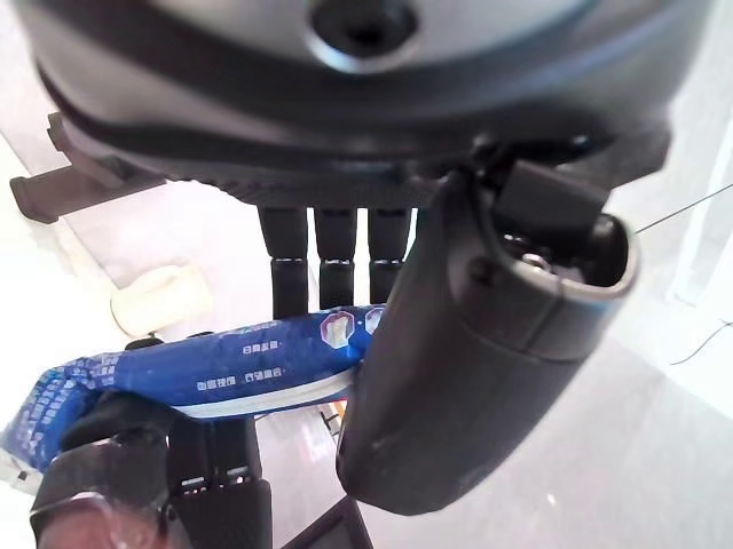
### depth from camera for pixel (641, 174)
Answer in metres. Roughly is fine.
Close to 0.05 m.

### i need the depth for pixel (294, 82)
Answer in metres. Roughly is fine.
Somewhere near 0.04 m.

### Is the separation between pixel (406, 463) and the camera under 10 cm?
yes

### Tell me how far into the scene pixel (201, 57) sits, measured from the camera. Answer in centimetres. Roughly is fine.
Close to 4 cm.

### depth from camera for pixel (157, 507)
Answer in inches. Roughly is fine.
4 in or so.

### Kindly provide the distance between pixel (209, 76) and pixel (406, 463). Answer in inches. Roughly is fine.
Just about 3 in.

